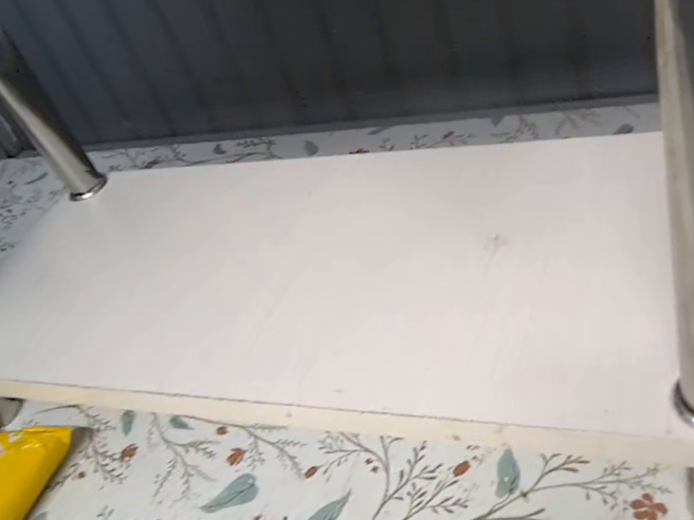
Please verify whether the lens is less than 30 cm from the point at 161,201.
No.
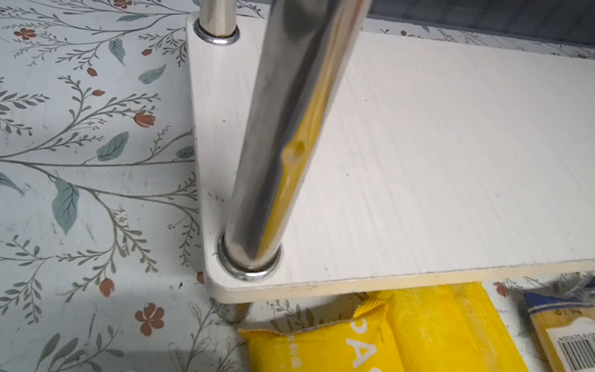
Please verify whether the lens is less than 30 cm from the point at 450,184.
Yes.
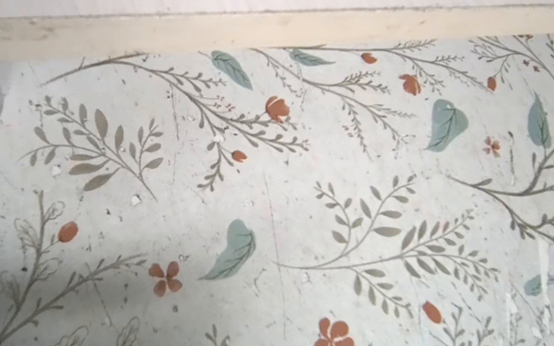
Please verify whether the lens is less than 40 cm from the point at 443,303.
Yes.
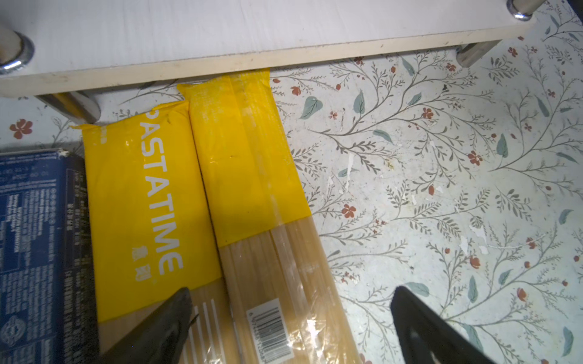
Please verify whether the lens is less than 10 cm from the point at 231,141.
No.
